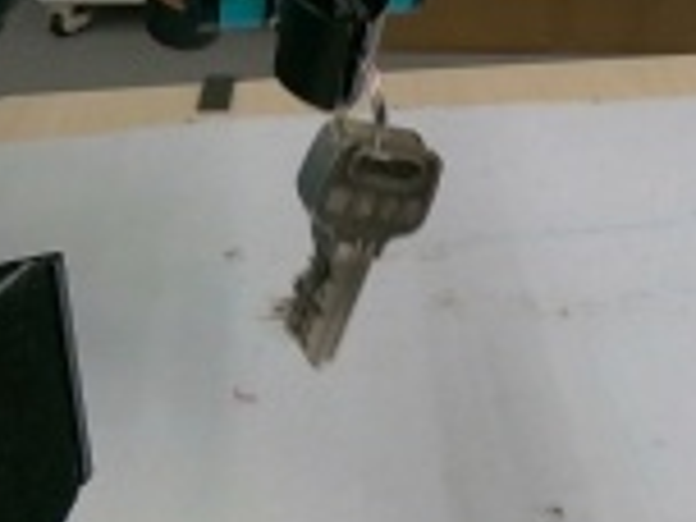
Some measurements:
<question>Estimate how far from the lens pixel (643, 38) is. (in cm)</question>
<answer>~218.6cm</answer>
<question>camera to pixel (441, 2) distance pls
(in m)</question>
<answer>~2.121m</answer>
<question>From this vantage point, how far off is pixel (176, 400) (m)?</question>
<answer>~0.420m</answer>
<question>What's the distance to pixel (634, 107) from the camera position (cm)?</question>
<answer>~60.3cm</answer>
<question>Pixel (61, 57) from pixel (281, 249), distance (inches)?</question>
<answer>~67.4in</answer>
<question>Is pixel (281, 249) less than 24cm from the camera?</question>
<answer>no</answer>
